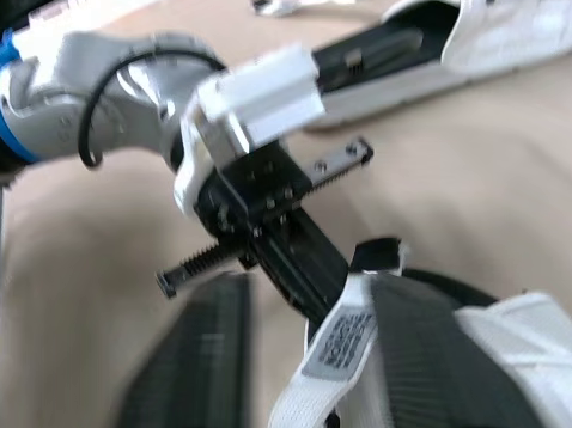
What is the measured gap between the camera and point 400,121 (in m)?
0.336

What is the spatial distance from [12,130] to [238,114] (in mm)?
165

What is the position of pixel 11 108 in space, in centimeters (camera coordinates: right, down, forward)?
(-15.0, -5.8, 25.0)

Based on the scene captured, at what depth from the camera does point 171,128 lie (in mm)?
232

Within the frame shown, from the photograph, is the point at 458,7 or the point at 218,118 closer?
the point at 218,118

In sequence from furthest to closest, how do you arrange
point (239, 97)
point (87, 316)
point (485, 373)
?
point (87, 316)
point (239, 97)
point (485, 373)

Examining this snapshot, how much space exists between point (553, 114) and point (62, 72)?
299mm

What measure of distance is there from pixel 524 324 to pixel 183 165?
154 millimetres

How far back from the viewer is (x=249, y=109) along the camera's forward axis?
0.540ft

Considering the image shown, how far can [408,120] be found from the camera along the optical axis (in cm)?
33.5

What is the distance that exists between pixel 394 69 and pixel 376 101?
0.080ft

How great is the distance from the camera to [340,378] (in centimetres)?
11.9

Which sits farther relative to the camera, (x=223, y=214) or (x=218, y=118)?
(x=223, y=214)

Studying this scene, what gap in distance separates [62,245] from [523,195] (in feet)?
0.987

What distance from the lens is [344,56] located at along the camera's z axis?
354 mm

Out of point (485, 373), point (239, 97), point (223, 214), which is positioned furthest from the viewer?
point (223, 214)

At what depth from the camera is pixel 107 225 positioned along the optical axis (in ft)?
1.076

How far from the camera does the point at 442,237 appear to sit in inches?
10.28

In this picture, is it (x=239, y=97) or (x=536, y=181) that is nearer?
(x=239, y=97)

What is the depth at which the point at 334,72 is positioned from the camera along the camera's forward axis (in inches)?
13.44

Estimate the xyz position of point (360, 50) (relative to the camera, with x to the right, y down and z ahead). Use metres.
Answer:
(0.055, -0.121, 0.355)

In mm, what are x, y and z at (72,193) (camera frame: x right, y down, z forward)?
(-170, -17, 364)

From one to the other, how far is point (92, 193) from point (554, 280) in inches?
12.34
